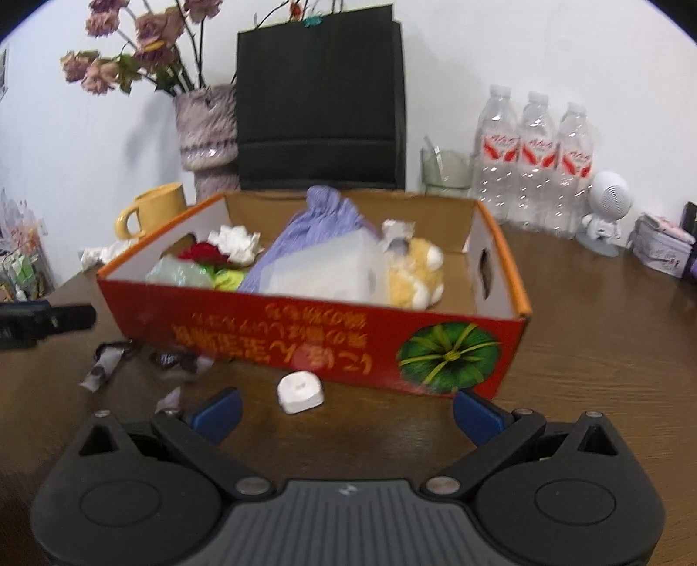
(1) The spot at pixel [208, 191] is how far from the camera?
Solution: approx. 51.6 cm
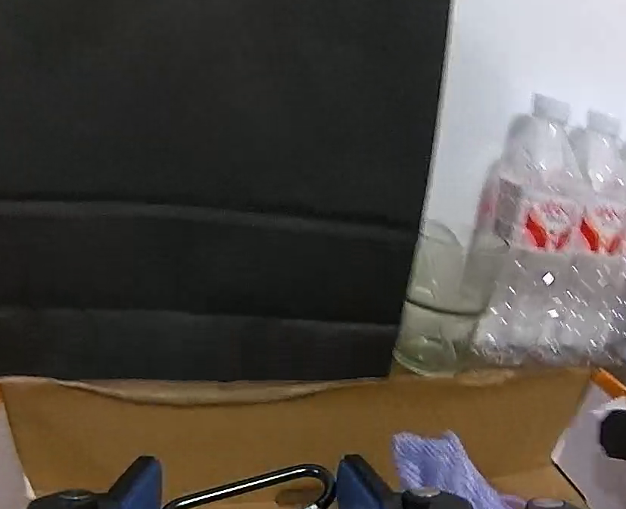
(2) The spot at pixel [253, 12] is how far from the camera?
Solution: approx. 28.5 cm
